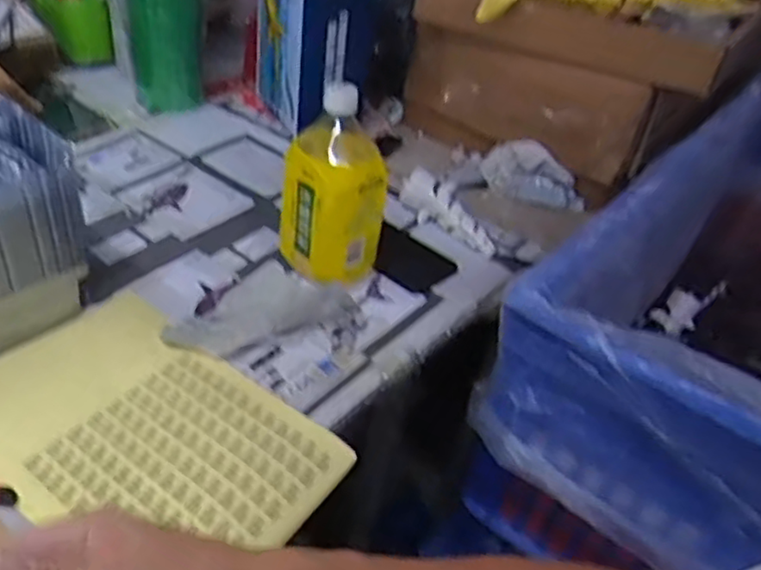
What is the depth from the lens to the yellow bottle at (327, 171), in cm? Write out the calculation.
Edges: (345, 82), (328, 284)
True span parallel to the image plane ≈ 21.0 cm
Span in the image = √((345 - 328)² + (284 - 82)²) = 203 px
Focal length ≈ 680 px
Distance = focal length · true span / span in the image = 680 · 21.0 / 203 = 70.3 cm
